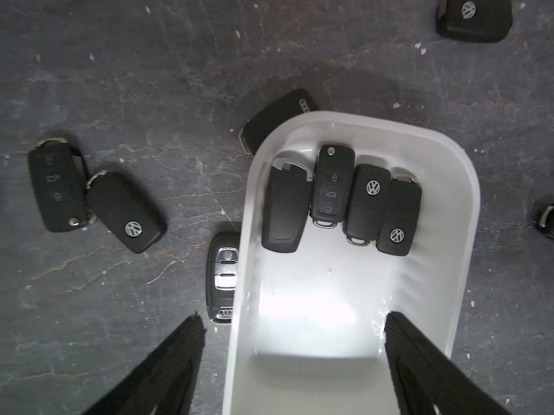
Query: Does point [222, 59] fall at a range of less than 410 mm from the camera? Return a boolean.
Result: True
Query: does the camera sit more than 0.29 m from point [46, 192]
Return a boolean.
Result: False
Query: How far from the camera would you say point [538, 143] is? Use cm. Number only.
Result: 21.7
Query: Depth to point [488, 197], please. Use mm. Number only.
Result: 223
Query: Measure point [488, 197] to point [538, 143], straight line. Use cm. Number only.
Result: 7.4
